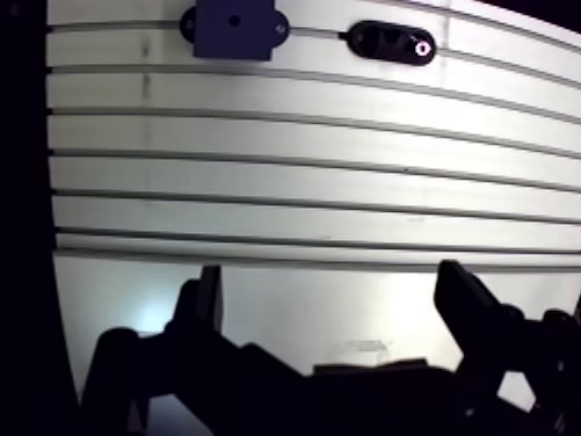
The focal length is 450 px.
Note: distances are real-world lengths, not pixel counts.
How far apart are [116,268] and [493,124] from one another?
51.1cm

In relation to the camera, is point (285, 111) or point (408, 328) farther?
point (408, 328)

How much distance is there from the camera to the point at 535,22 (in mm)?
482

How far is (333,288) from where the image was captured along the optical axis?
1.855 ft

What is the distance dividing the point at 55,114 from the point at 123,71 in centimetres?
9.9

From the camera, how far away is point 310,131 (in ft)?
1.65

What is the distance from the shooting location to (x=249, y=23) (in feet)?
1.28

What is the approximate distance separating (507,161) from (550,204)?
0.11 meters

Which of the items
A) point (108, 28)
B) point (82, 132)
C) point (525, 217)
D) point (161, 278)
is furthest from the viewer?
point (525, 217)

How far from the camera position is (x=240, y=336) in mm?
574

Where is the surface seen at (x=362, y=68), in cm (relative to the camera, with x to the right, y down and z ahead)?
(8.4, -16.9, 48.5)

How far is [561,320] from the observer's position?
121 mm

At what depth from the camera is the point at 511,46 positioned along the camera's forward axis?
0.49 metres

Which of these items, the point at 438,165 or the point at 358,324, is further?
the point at 358,324

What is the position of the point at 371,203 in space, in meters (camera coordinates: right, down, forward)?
(0.100, -0.018, 0.541)

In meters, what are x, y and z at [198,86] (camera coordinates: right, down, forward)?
(-0.100, -0.147, 0.473)

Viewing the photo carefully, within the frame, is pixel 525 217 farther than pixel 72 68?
Yes

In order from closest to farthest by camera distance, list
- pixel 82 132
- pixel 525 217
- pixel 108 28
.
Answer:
pixel 108 28
pixel 82 132
pixel 525 217

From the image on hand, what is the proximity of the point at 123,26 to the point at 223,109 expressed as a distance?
153 millimetres

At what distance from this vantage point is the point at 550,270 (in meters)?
0.60

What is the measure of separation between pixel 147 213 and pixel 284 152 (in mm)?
179

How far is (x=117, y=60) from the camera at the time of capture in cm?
45.1

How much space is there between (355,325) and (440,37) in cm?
38.6
